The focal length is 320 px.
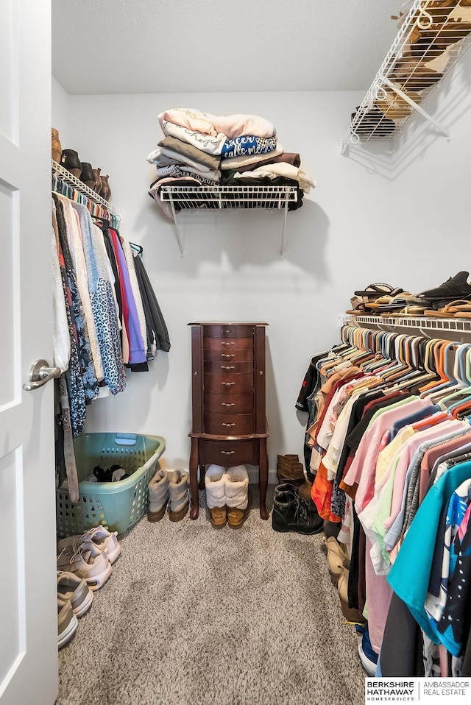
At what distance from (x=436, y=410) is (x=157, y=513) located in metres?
1.49

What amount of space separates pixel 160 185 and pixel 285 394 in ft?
4.69

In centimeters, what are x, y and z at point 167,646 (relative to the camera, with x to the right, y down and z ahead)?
(-23, 99, 108)

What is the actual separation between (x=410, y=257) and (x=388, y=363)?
84 centimetres

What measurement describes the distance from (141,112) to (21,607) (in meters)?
2.47

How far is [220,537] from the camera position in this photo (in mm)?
1625

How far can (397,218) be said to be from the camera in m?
1.95

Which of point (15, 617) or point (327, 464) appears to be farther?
point (327, 464)

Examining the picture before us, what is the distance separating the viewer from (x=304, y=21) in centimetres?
151

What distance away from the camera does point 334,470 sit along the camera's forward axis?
1.15 m

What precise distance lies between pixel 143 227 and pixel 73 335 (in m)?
1.12

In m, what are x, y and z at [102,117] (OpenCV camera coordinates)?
(-0.84, -1.48, 2.03)

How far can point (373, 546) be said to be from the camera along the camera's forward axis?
80 centimetres

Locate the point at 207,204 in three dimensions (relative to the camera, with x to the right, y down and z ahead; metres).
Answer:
(-0.17, -0.89, 1.95)

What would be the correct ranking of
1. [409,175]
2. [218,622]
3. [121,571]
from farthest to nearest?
[409,175] → [121,571] → [218,622]

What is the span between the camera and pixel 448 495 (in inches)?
25.2

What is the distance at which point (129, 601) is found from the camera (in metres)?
1.26

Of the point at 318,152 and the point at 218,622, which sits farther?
the point at 318,152

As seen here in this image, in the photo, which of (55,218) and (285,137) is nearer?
(55,218)

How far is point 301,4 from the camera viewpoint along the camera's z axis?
56.3 inches

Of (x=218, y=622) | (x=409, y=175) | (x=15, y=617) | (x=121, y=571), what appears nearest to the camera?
(x=15, y=617)

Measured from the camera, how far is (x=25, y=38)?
2.52 ft

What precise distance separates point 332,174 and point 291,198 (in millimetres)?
464
